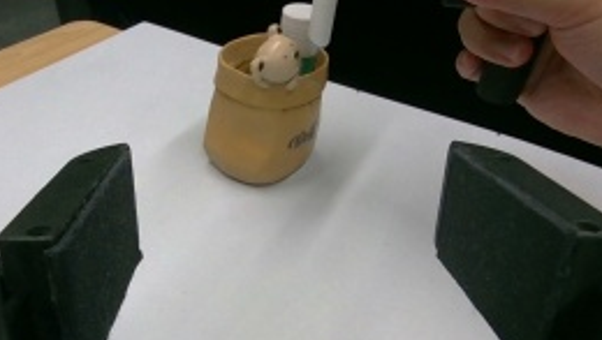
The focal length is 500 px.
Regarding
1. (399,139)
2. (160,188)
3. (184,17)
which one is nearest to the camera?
(160,188)

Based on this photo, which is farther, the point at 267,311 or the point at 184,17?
the point at 184,17

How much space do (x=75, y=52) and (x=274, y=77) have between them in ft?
1.046

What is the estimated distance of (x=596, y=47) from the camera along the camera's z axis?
0.240 metres

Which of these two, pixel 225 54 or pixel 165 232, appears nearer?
pixel 165 232

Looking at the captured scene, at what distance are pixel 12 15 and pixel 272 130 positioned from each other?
227.0 centimetres

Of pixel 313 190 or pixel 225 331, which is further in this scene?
pixel 313 190

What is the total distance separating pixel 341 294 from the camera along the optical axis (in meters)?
0.279

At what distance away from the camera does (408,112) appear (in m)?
0.450

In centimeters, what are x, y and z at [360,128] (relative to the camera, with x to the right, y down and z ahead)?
(4.7, -3.3, 42.0)

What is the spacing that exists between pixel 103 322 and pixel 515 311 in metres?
0.073

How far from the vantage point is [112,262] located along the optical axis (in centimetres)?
9.3

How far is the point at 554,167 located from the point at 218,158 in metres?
0.259

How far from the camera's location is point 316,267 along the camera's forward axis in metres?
0.292

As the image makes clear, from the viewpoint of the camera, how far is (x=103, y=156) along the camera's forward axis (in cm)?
10.0

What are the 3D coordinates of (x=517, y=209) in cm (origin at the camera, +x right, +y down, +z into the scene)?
(3.7, 0.7, 9.0)

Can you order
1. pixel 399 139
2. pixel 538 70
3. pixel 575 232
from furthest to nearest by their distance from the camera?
pixel 399 139 → pixel 538 70 → pixel 575 232

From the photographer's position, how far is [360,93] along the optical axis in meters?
0.466

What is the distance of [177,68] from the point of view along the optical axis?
0.471 m

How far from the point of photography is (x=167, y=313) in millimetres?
253

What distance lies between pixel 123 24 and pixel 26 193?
1.172m

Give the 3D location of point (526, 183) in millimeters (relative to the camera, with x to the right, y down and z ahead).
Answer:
(40, 3, 94)

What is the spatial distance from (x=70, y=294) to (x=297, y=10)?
0.274 metres
